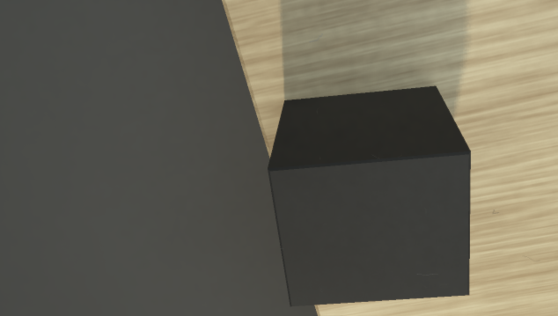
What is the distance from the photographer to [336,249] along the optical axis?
0.204 meters

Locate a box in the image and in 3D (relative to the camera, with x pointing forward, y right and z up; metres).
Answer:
(371,197), at (0.194, 0.033, -0.014)

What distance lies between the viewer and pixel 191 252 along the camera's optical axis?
1.091 metres

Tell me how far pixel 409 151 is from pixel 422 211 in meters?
0.022

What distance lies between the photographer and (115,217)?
107.2 cm

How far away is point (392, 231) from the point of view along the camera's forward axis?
7.84 inches

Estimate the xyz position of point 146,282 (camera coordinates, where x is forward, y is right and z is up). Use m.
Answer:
(1.133, -0.266, -0.252)

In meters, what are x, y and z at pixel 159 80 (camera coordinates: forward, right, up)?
(0.946, -0.199, 0.130)

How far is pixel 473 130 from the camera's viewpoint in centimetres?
25.6

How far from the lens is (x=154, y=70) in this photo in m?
0.939

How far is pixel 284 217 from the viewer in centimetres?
20.1

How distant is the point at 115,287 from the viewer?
3.754ft

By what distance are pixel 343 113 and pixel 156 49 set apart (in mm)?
745
